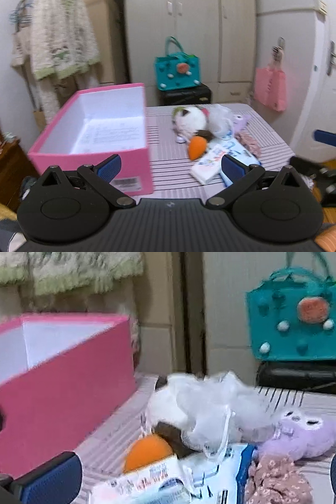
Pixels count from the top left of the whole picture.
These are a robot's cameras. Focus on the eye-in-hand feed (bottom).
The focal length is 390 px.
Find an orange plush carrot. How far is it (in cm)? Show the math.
Position in the image: (147, 451)
Edge pixels: (124, 459), (167, 442)
Apparent size = √((167 - 124)² + (459 - 442)²) = 46 px
Real size ≈ 4.1 cm
Distance = focal length × real size / apparent size = 390 × 4.1 / 46 = 34.8 cm
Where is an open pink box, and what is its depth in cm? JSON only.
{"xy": [53, 382], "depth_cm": 35.4}
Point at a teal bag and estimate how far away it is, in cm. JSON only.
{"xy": [301, 321], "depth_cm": 96.5}
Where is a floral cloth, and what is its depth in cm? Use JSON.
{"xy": [275, 499], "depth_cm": 25.9}
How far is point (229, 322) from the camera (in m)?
1.202
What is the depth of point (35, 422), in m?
0.331
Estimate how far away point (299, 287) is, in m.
0.973
